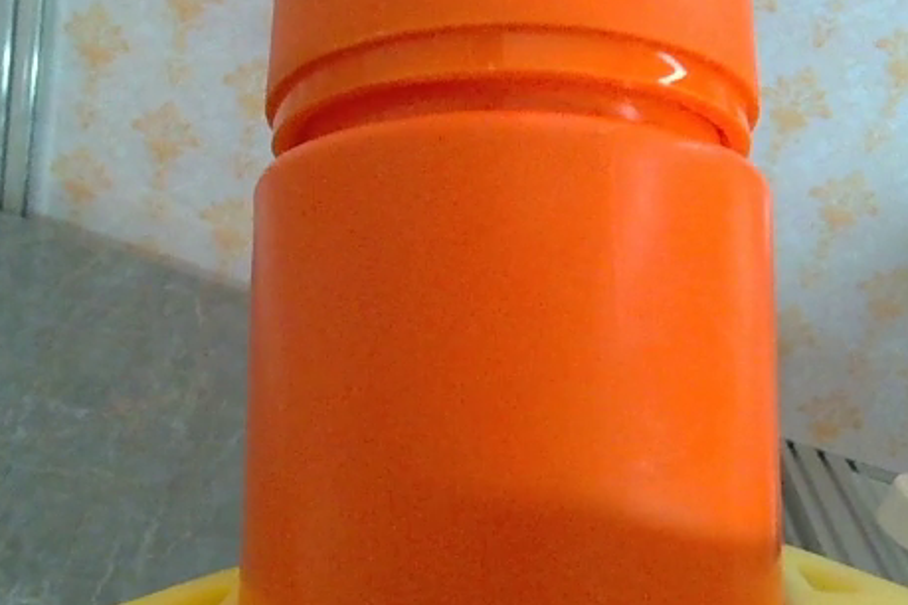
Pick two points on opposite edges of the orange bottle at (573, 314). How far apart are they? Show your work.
Real size ~ 4.5 cm
Opposite edges: (254, 314), (772, 314)
Size in the image = 772 - 254 = 518 px
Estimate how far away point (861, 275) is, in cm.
66.0
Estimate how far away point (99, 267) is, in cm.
61.4
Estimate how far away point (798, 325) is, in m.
0.679
